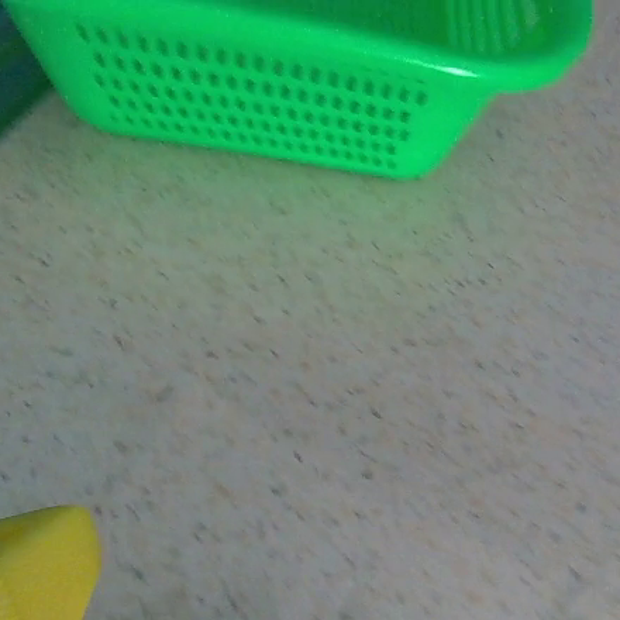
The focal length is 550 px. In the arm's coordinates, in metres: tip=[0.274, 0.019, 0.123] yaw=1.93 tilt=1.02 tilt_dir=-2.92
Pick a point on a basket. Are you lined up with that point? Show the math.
Basket: at (355, 85)
Spot straight below the gripper: (297, 598)
Offset right in the picture ~ 0.003 m
Offset up in the picture ~ 0.179 m
Picture right, in the arm's axes = (cos(yaw), sin(yaw)) = (cos(1.93), sin(1.93)) = (-0.352, 0.936)
Picture up, in the arm's axes = (-sin(yaw), cos(yaw)) = (-0.936, -0.352)
Move = offset right * picture right + offset up * picture up = 0.003 * (-0.352, 0.936) + 0.179 * (-0.936, -0.352) = (-0.169, -0.060) m
New position = tip + move = (0.274, 0.019) + (-0.169, -0.060) = (0.105, -0.041) m
Distance to move = sqrt((-0.169)**2 + (-0.060)**2) = 0.179 m
Lined up (within 0.02 m)? 0.179 >= 0.02, so no
